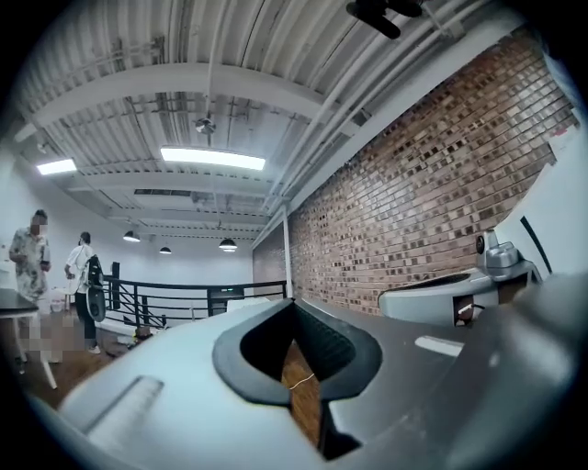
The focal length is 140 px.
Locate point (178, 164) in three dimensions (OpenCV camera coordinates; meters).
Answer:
(-2.079, -1.213, 1.930)

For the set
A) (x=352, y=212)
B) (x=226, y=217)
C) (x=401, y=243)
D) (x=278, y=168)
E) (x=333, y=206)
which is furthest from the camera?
(x=226, y=217)

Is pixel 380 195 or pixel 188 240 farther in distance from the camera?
pixel 188 240

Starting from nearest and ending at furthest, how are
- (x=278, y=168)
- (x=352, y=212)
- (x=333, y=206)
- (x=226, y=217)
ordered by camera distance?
(x=352, y=212) < (x=333, y=206) < (x=278, y=168) < (x=226, y=217)

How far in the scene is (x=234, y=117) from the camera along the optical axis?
138.7 cm

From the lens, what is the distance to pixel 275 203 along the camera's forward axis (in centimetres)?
297.4

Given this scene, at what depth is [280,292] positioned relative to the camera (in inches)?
106.60

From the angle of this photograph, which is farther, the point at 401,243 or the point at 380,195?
the point at 380,195

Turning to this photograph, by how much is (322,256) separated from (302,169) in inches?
52.76

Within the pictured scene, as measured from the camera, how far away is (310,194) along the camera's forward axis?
2.336 meters

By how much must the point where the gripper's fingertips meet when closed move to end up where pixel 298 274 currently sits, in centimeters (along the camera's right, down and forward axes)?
(6.9, 76.2, 249.9)

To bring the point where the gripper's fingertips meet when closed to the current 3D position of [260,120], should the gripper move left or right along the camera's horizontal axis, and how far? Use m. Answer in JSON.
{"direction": "left", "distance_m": 0.445}

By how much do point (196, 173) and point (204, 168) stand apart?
0.240 meters

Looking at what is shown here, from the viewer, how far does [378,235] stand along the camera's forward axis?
1.163 metres

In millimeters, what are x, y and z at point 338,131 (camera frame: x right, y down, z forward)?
(506, -1146, 1344)

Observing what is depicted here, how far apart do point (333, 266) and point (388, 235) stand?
0.821m

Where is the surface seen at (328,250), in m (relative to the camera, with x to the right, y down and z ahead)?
(0.462, 0.247, 1.830)

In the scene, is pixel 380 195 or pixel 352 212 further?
pixel 352 212

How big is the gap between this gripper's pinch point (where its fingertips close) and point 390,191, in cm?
133.2

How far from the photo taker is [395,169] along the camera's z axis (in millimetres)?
997

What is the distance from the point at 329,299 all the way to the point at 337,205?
125.8 centimetres

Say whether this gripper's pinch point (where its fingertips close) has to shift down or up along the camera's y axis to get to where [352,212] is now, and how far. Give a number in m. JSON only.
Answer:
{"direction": "up", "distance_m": 0.270}

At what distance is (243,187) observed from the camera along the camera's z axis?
2.598m

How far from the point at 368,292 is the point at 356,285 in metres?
0.161

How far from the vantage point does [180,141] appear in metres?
1.508

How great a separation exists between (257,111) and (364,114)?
1.338 metres

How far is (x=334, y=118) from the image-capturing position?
1.172 metres
